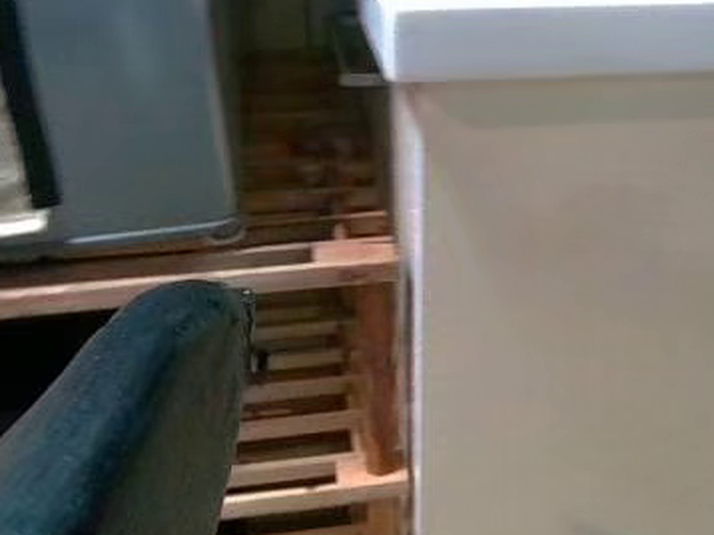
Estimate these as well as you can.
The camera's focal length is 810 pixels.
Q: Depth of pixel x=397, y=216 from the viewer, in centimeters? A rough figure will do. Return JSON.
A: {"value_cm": 47}
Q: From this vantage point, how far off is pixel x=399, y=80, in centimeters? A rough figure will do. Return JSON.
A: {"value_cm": 38}
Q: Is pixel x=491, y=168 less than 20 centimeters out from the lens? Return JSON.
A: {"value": false}
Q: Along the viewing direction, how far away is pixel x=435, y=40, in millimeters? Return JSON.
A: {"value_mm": 374}
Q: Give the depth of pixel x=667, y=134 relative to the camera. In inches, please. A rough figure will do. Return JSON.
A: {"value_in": 16}
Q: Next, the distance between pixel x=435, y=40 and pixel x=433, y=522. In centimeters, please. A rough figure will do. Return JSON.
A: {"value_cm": 36}
